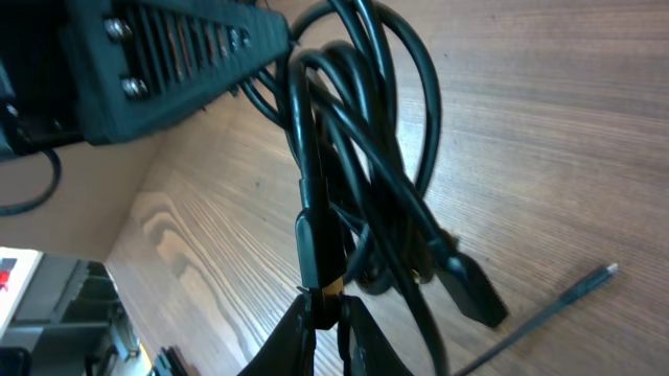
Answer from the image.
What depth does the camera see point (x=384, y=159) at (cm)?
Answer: 9.9 cm or so.
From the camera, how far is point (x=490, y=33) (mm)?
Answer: That's 363 mm.
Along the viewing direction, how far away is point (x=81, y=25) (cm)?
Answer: Around 11.6 cm.
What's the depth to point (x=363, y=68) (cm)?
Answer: 10.9 cm, roughly.
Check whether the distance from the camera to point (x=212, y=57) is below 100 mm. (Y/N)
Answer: N
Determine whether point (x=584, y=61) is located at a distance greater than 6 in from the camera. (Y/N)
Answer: Y
